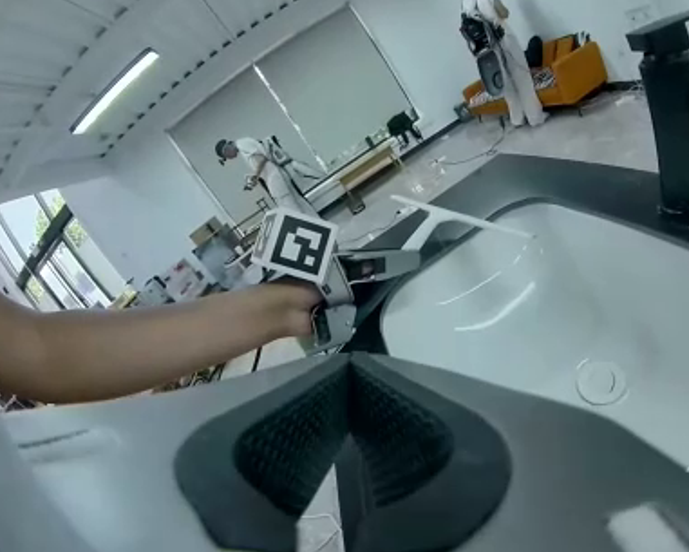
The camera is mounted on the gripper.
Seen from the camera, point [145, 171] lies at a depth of 368.3 cm.
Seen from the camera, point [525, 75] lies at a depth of 189.2 cm.
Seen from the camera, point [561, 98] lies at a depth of 175.6 cm.
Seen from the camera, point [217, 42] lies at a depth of 269.0 cm.
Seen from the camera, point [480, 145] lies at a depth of 269.2 cm.
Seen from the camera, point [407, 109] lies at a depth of 382.9 cm.
